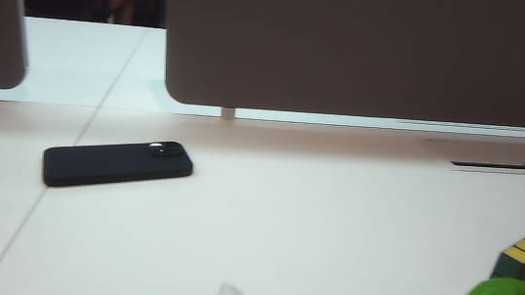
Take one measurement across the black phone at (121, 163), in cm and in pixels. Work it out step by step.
True span ~ 16.1 cm
Edges: (43, 167), (191, 160)
Span in the image = sqrt((191 - 43)**2 + (167 - 160)**2) = 148 px
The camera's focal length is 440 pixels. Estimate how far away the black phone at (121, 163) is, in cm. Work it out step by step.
Depth = focal length * true span / span in the image = 440 * 16.1 / 148 = 47.9 cm
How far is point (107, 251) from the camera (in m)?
0.38
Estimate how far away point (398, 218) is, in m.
0.48
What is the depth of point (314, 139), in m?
0.67
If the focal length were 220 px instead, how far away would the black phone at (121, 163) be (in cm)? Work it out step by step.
Depth = focal length * true span / span in the image = 220 * 16.1 / 148 = 23.9 cm
